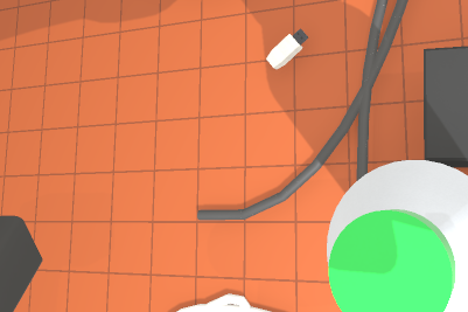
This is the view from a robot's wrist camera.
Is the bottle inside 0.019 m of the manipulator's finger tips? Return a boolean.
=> false
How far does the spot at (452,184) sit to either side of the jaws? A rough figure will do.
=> I need to move sideways to line up with the spot at (452,184), and the move is 0.05 m to the right.
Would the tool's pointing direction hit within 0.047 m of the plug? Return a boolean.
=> false
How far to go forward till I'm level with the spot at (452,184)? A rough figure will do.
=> The fingertips would come level with the spot at (452,184) after a forward move of 0.05 m.
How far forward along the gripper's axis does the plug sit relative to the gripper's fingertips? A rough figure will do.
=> The gripper's remaining advance to be level with the plug is 0.21 m.
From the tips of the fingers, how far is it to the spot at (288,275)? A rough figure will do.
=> The spot at (288,275) lies roughly 0.20 m from the fingertips.
